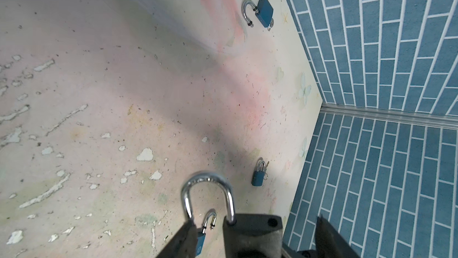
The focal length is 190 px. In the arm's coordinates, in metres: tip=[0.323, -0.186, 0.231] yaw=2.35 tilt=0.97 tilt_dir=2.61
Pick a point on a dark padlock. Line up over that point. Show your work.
Dark padlock: pixel (252, 235)
Going straight down, the gripper lands at: (253, 228)
Offset right in the image ≈ -0.001 m
Offset up in the image ≈ -0.004 m
Image right, in the arm's axes = (cos(yaw), sin(yaw)) = (cos(2.35), sin(2.35)) = (-0.703, 0.711)
Image up, in the arm's axes = (-sin(yaw), cos(yaw)) = (-0.711, -0.703)
Move = offset right * image right + offset up * image up = -0.001 * (-0.703, 0.711) + (-0.004) * (-0.711, -0.703) = (0.004, 0.002) m
Target = tip + move = (0.323, -0.186) + (0.004, 0.002) = (0.327, -0.184) m
Length of the move = sqrt(0.004^2 + 0.002^2) = 0.004 m
Lined up before moving (within 0.02 m)? 0.004 < 0.02, so yes
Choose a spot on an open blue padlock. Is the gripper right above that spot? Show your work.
Open blue padlock: pixel (265, 11)
Going straight down, the gripper lands at: (253, 228)
Offset right in the image ≈ 0.316 m
Offset up in the image ≈ 0.187 m
Image right, in the arm's axes = (cos(yaw), sin(yaw)) = (cos(2.35), sin(2.35)) = (-0.703, 0.711)
Image up, in the arm's axes = (-sin(yaw), cos(yaw)) = (-0.711, -0.703)
Move = offset right * image right + offset up * image up = 0.316 * (-0.703, 0.711) + 0.187 * (-0.711, -0.703) = (-0.355, 0.093) m
Target = tip + move = (0.323, -0.186) + (-0.355, 0.093) = (-0.032, -0.093) m
Length of the move = sqrt((-0.355)^2 + 0.093^2) = 0.367 m
Lined up (within 0.02 m)? 0.367 >= 0.02, so no
